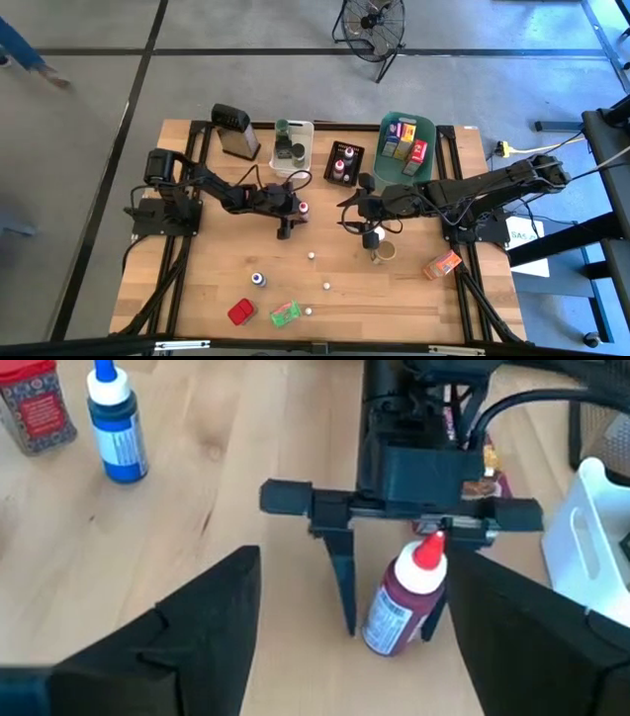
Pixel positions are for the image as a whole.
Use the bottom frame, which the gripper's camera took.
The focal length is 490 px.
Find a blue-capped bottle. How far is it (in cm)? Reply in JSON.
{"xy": [116, 420], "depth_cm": 35.6}
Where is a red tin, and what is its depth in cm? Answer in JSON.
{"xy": [23, 390], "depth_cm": 37.0}
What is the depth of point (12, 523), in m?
0.369
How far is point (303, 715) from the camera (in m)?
0.304
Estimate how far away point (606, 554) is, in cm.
31.8
